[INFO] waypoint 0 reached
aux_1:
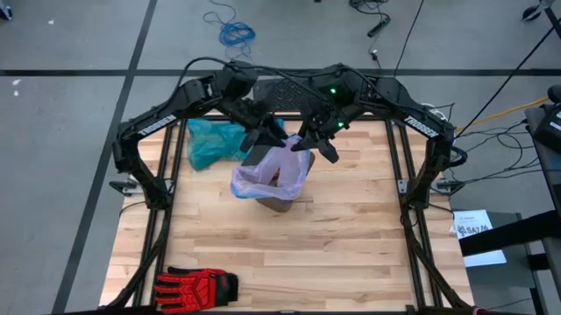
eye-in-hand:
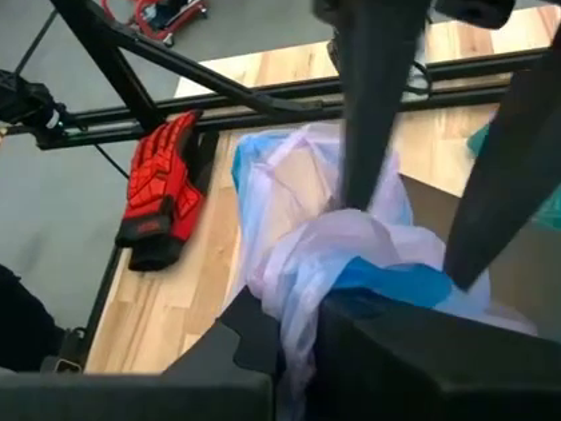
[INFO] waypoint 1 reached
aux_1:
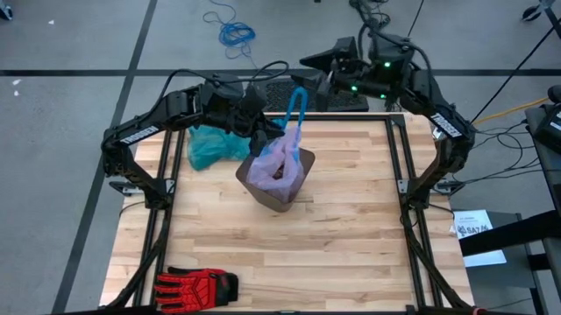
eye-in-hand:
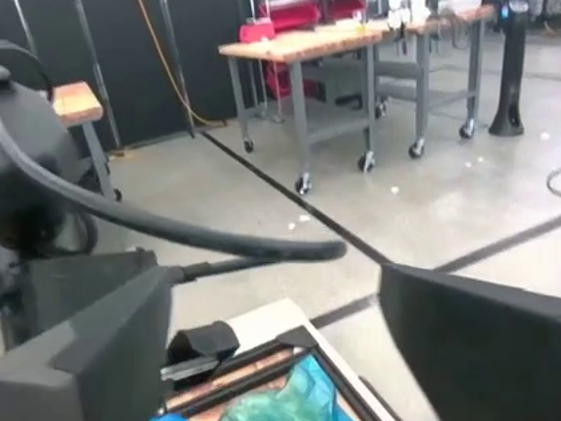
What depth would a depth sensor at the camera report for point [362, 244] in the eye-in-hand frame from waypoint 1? Its depth is about 2554 mm.
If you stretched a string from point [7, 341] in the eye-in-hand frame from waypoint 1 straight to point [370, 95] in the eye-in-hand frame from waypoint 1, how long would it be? Roughly 3377 mm.
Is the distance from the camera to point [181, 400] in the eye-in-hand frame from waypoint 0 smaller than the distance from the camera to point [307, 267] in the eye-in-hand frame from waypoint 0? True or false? True
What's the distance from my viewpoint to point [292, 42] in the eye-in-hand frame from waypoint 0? It's roughly 1993 mm from the lens.
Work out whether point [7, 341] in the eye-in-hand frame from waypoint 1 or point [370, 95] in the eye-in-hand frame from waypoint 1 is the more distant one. I'd go with point [370, 95] in the eye-in-hand frame from waypoint 1.
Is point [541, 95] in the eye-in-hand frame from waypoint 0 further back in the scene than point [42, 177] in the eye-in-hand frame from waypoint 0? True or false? False
